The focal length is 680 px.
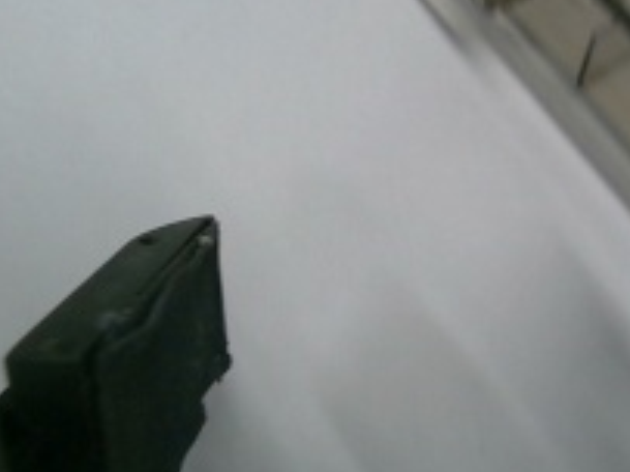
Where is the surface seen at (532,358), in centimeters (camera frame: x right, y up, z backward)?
(4.1, -2.3, -12.2)

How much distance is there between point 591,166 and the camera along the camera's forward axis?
0.133 m

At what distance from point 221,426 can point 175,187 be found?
5.0 centimetres

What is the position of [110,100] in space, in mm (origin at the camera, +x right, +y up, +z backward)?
(-44, 30, -156)

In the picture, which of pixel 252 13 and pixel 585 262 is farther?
pixel 252 13

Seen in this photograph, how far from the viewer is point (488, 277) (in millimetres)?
129

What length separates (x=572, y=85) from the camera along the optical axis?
14.0 centimetres

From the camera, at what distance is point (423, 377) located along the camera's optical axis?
12.4cm

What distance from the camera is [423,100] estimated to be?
5.69 inches

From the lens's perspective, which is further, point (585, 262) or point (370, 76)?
point (370, 76)

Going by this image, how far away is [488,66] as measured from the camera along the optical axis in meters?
0.145

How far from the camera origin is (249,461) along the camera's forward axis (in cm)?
12.4

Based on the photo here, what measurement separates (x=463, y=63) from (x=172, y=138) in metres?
0.065

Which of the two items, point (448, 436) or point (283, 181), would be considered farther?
point (283, 181)

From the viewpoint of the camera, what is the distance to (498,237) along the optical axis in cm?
13.1

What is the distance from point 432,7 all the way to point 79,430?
123 mm

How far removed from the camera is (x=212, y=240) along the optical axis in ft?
0.293

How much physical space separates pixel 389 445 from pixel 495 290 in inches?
1.38

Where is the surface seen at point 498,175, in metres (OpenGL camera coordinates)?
(0.038, 0.013, -0.136)

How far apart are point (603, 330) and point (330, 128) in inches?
2.74
